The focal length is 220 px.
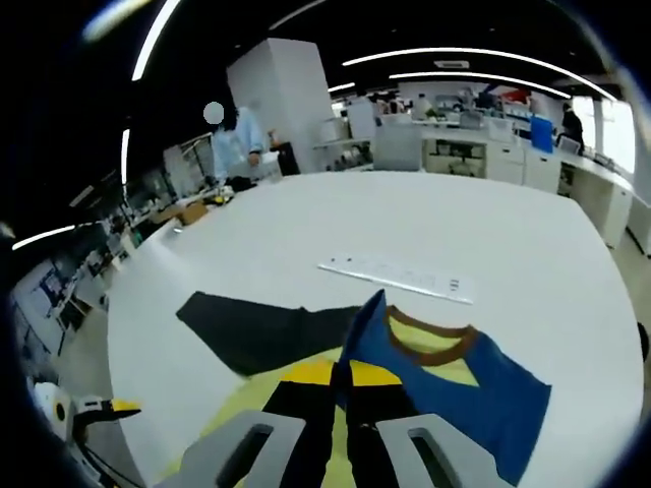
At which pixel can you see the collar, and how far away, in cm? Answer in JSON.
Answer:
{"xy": [432, 341], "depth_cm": 24.2}

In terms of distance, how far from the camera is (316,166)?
2649mm

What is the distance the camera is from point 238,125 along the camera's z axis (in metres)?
1.272

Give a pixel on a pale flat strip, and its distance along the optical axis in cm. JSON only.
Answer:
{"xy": [397, 277], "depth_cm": 35.4}

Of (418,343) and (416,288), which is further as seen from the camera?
(416,288)

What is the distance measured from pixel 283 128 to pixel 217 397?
2845 millimetres

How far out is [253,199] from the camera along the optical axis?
3.131 feet

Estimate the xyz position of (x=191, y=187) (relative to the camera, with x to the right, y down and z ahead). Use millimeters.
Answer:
(-3703, -1882, 4369)

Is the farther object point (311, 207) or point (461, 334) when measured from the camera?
point (311, 207)

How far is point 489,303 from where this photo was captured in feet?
0.853

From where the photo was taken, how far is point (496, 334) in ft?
0.717

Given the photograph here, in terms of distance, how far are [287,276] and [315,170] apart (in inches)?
100.81

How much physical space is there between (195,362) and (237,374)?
10.1 centimetres

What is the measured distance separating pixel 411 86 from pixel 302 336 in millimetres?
6649

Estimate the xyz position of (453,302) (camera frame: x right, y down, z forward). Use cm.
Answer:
(17.3, 6.1, 28.4)

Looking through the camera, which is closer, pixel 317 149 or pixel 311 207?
pixel 311 207

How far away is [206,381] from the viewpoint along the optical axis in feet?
0.828

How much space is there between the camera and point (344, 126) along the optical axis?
2.184 m

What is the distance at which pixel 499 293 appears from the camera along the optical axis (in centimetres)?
26.7

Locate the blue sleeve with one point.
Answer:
[517, 409]
